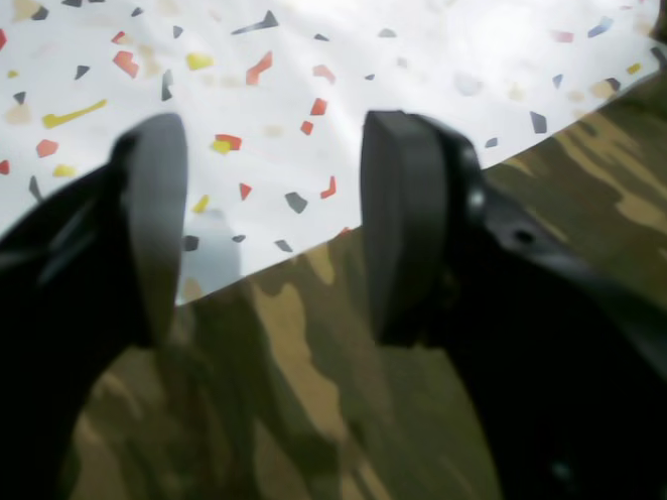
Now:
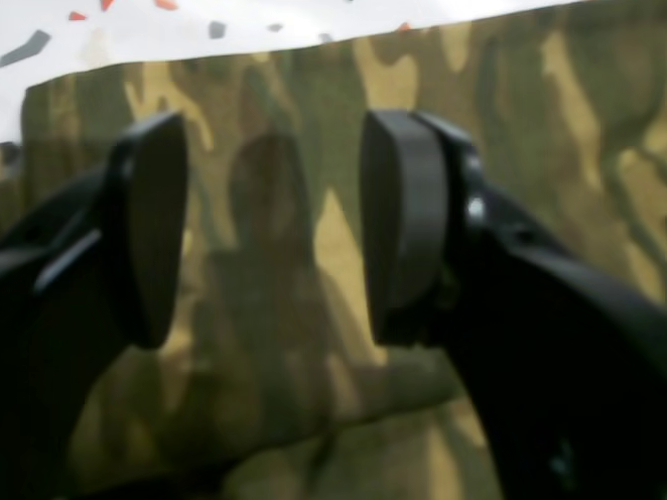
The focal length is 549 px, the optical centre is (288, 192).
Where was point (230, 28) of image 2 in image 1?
[201, 243]
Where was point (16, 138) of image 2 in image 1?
hidden
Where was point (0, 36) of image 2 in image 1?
hidden
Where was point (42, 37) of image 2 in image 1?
hidden
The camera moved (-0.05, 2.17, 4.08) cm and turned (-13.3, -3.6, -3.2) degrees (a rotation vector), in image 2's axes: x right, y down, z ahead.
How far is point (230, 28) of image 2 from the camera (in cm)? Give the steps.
Match in image 1: (201, 243)
Lens distortion: small
Without the rotation = (201, 243) rotated by (13.3, 3.6, 3.2) degrees = (237, 111)
Disparity in y = 111 - 28 = 83 px
Pixels from centre = 111 - 192 = -81 px
Depth = (focal length * move down - pixels from centre * move ahead) / disparity = (549 * 2.17 - (-81) * 4.08) / 83 = (1191.33 - (-330.48)) / 83 = 1521.81 / 83 = 18.3 cm
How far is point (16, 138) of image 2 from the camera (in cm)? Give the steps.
Match in image 1: hidden, so can't triangulate
Depth ~ 18.1 cm
